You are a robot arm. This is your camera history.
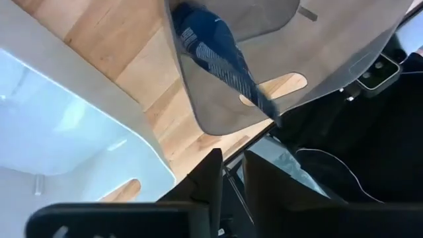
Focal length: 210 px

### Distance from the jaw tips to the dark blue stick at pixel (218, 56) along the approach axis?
23 mm

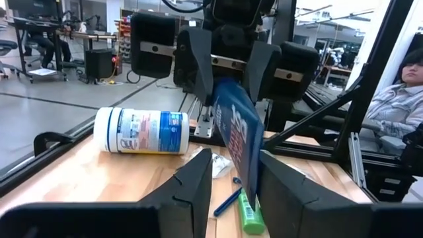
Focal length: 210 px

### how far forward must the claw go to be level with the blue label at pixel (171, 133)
365 mm

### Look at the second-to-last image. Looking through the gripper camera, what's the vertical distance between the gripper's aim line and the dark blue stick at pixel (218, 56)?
up 49 mm

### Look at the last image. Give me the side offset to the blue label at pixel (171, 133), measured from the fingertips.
left 109 mm

